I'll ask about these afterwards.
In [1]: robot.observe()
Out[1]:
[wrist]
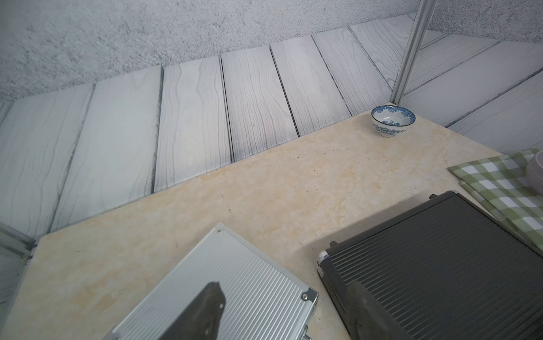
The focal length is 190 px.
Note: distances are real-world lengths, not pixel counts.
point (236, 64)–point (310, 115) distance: 0.267 meters
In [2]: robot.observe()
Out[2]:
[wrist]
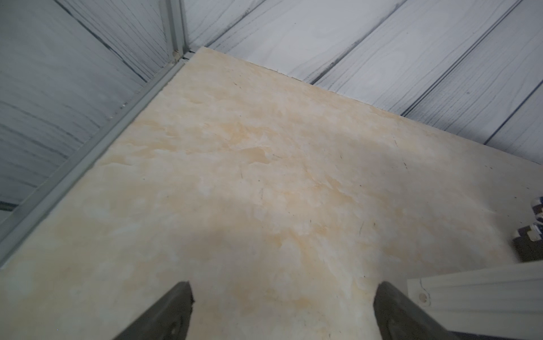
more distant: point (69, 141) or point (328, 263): point (69, 141)
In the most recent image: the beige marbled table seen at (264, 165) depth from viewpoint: 0.242 meters
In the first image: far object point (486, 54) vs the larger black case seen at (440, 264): point (486, 54)
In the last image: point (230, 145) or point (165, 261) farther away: point (230, 145)
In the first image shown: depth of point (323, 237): 0.371 meters
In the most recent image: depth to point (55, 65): 0.204 meters
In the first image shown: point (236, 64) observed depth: 0.440 meters
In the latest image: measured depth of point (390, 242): 0.229 meters
